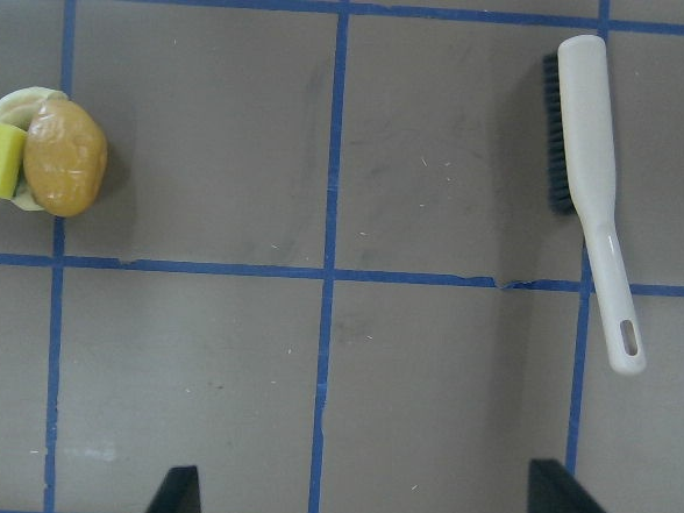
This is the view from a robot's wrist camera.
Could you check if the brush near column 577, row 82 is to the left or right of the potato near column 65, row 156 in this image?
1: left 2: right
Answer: 2: right
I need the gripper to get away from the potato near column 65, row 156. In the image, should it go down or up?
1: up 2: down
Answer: 2: down
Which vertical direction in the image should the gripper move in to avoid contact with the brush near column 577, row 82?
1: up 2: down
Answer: 2: down
